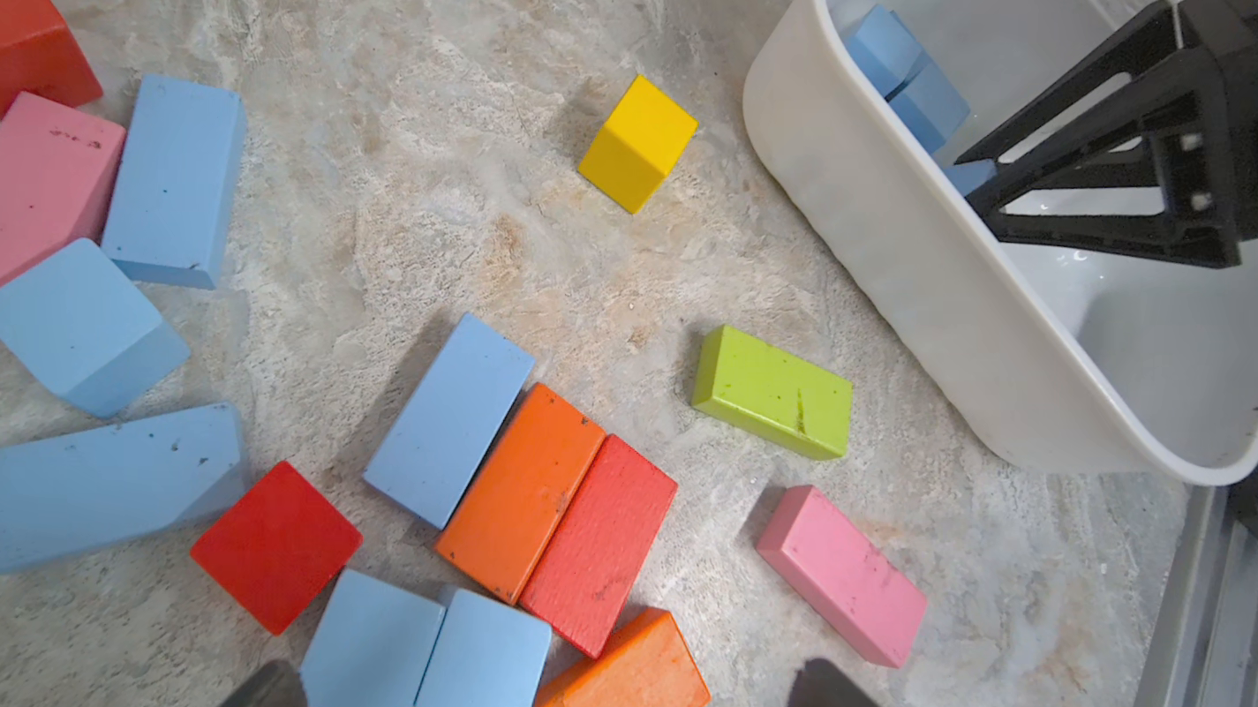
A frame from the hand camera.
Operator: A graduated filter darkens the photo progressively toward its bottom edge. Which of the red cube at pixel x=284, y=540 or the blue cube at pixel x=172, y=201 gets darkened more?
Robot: the red cube
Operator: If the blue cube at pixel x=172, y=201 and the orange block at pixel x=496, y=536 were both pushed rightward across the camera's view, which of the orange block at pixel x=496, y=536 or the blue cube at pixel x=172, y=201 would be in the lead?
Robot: the orange block
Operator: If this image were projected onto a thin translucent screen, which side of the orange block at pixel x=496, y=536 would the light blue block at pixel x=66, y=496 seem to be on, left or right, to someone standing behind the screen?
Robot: right
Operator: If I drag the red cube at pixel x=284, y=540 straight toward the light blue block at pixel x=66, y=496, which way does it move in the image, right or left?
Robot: left
